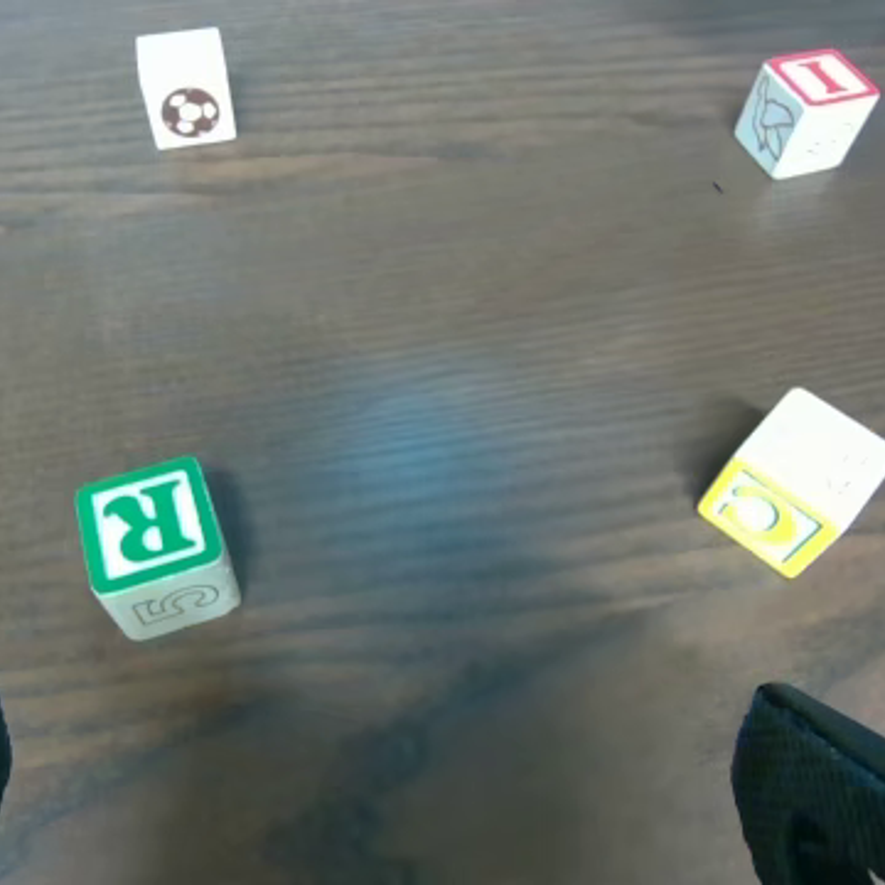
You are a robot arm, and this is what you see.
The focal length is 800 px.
Q: Left or right of the claw is the yellow-sided block at (760, 515)?
A: right
Q: The cube at (814, 94): still ahead of the fingertips after they advance 10 centimeters in the direction they face?
A: Yes
Q: If the gripper moves 20 centimeters in the direction it points, is it still short of the yellow-sided block at (760, 515), or not?
A: No
Q: How far does the cube at (814, 94) sit to either side of the jaws (centimetres)?
A: 15.4 right
